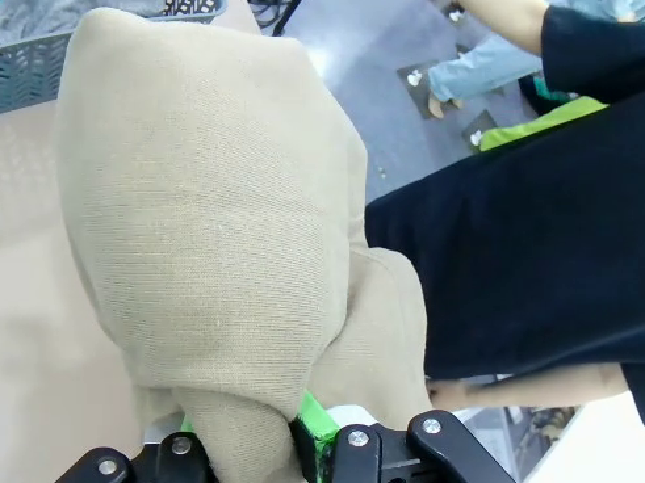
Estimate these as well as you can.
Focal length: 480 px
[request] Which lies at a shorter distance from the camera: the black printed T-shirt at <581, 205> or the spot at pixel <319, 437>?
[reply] The spot at pixel <319, 437>.
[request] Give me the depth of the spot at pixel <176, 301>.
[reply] 11.3 centimeters.
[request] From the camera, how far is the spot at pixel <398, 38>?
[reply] 212.4 centimeters.
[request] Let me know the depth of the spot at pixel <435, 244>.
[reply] 60.1 centimeters.
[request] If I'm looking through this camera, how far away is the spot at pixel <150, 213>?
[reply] 11.4 centimeters.
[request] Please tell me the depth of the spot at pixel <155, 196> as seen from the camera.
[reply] 11.4 centimeters.
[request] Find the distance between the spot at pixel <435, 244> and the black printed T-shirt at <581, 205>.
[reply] 20.2 centimeters.
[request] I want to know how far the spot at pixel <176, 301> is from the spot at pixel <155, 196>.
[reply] 2.7 centimeters.
